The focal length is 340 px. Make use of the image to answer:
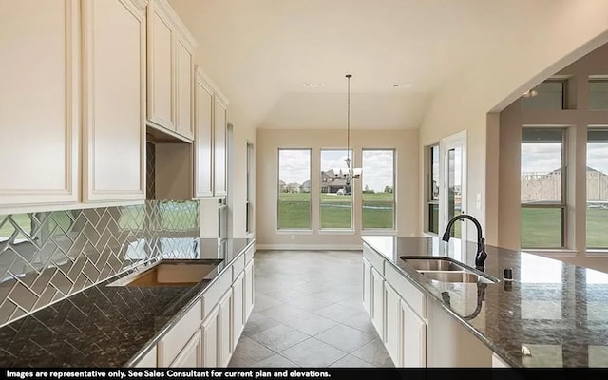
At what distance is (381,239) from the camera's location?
3.73m

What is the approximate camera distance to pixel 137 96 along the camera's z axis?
171cm

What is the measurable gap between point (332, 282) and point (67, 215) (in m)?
4.34

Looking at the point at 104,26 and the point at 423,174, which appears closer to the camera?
the point at 104,26

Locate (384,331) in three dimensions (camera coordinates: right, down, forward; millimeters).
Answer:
(688, 1208, 2928)

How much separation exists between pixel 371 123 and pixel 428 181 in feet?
6.22

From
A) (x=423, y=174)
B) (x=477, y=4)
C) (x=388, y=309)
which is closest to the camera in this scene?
(x=388, y=309)

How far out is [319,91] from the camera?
6.98 metres

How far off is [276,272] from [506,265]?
14.2ft

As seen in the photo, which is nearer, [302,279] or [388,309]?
[388,309]

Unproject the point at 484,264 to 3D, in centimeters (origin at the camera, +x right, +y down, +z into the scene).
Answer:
(130, 54, 246)

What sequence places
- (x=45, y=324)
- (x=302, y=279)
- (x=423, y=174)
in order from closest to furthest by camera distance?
(x=45, y=324)
(x=302, y=279)
(x=423, y=174)

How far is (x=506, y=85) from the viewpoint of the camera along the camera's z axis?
4.30 metres

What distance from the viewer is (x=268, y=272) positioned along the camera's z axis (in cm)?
614

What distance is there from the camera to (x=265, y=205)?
8.37m

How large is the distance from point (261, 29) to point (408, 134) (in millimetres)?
5260

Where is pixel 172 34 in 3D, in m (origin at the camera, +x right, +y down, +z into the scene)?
(-0.83, -0.98, 2.15)

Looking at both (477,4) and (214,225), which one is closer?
(477,4)

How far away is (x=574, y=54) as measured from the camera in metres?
3.28

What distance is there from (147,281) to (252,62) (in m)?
3.40

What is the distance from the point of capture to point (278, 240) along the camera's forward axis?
8.40 metres

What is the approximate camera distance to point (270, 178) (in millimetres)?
8383

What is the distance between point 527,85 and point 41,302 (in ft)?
16.0
